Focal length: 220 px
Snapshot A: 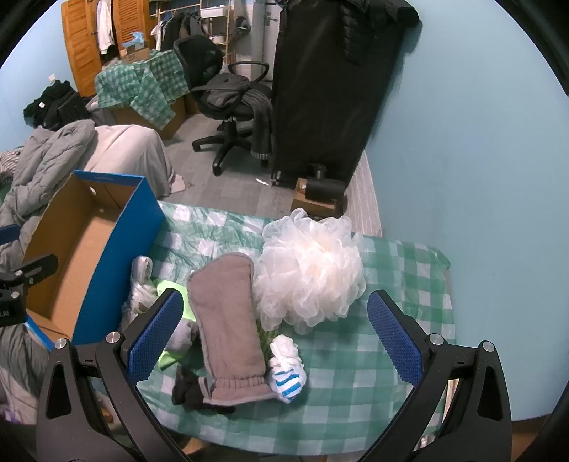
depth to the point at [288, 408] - 23.4 centimetres
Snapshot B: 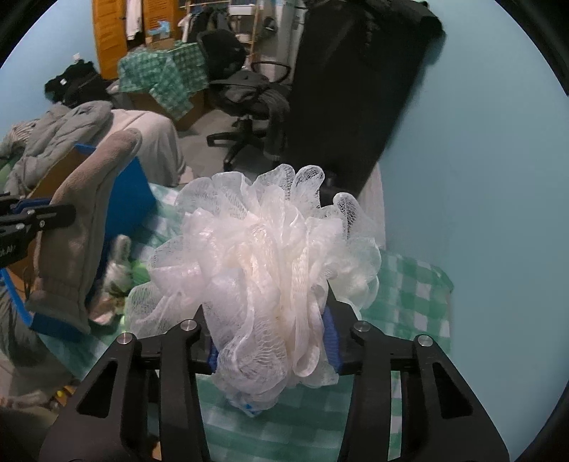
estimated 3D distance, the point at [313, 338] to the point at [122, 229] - 33.6 centimetres
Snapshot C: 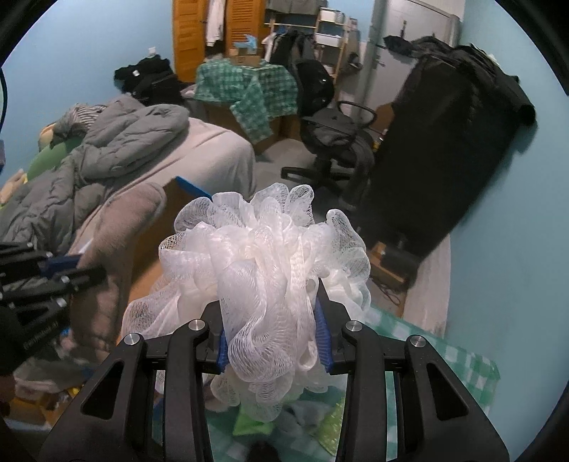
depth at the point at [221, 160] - 100.0 centimetres
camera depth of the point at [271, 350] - 8.3 centimetres
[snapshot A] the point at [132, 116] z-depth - 131.5 centimetres
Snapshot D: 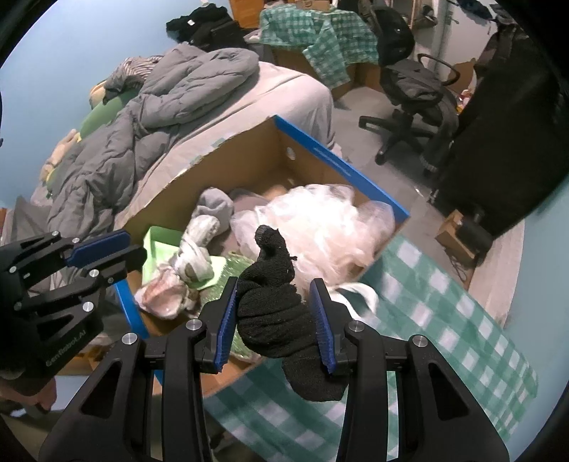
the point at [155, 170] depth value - 76.7 centimetres
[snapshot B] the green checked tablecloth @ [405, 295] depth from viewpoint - 30.9 centimetres
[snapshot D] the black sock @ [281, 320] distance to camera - 9.8 centimetres
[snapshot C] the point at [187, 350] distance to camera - 6.1 centimetres
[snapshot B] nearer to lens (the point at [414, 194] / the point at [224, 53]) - The point at [414, 194]
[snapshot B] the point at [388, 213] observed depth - 74.5 centimetres
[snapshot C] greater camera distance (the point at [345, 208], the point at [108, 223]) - The point at [345, 208]
